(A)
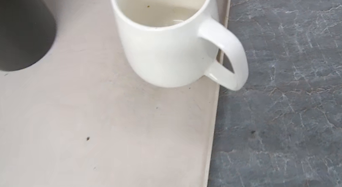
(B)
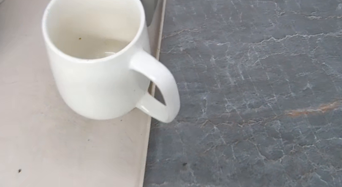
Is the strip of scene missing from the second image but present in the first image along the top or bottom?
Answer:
bottom
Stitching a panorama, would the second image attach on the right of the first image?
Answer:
yes
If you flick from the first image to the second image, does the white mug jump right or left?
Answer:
left
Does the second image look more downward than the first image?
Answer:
no
